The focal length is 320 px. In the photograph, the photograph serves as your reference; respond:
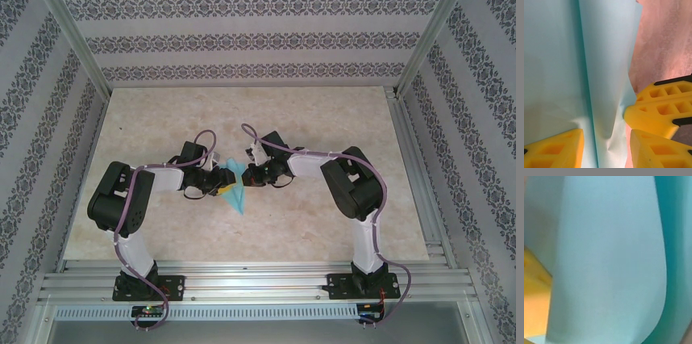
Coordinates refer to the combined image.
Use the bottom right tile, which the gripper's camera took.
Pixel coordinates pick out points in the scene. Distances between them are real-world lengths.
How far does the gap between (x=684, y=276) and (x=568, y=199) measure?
0.166 feet

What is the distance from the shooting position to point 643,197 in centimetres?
9.0

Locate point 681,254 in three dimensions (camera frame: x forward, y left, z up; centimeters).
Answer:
(8.6, -2.0, 0.1)

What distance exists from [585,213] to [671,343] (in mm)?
50

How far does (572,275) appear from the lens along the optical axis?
0.113m

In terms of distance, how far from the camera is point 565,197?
11.3 centimetres

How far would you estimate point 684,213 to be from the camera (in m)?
0.083

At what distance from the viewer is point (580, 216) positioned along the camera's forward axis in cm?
10.9

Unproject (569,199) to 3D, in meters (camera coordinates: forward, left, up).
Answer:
(0.111, 0.013, 0.021)

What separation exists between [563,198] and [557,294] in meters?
0.035

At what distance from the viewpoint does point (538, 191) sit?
0.133m

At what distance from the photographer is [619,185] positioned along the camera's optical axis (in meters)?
0.095

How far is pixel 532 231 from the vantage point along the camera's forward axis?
0.139 metres

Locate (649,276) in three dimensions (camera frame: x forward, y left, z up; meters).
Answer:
(0.092, -0.012, -0.005)

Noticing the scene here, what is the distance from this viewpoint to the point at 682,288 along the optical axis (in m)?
0.087

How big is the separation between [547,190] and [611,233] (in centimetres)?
4.3
